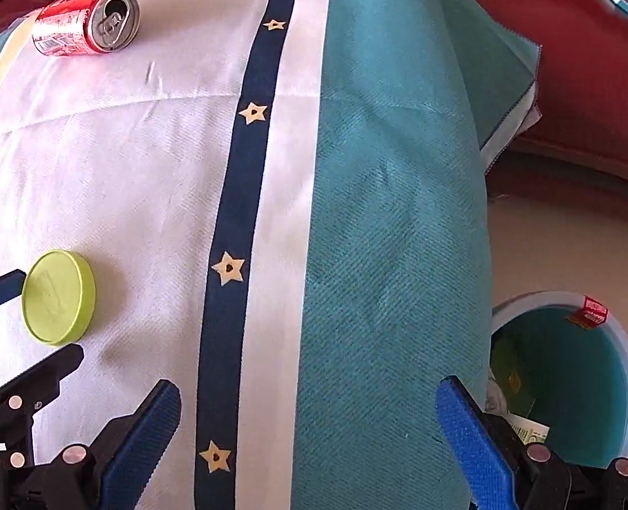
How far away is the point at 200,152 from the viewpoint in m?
0.178

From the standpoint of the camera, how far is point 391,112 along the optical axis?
18.0 cm

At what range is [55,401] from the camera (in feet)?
0.469

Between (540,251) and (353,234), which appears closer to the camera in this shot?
(353,234)

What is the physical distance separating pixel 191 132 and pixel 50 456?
0.211m

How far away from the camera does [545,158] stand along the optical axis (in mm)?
401

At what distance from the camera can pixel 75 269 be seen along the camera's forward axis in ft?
0.502

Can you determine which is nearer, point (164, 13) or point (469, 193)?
point (469, 193)

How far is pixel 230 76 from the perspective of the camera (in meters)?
0.192

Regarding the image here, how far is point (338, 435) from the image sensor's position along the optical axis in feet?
0.454

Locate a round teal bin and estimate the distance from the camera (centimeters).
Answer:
[589,377], 23.5 centimeters

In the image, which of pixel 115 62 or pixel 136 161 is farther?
pixel 115 62

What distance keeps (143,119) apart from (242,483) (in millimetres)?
213

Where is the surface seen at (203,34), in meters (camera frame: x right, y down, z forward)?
(-0.079, -0.165, 0.208)

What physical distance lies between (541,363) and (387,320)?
26.3 cm

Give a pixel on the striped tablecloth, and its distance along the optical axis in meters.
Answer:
[370,208], 0.167 meters

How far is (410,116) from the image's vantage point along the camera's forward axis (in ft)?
0.587

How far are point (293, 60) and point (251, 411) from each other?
7.89 inches

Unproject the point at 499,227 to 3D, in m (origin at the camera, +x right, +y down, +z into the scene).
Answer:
(0.393, -0.065, 0.664)
